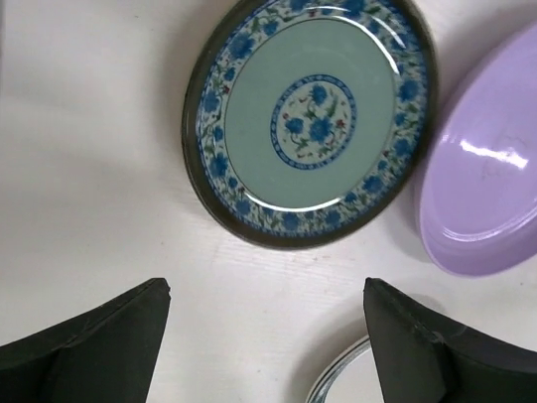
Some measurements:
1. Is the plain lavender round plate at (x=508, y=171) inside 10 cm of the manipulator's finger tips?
No.
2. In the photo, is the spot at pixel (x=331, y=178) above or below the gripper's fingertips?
Above.
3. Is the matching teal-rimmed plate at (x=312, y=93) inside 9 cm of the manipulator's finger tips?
No.
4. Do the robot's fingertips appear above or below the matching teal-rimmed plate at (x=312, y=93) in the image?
Below.
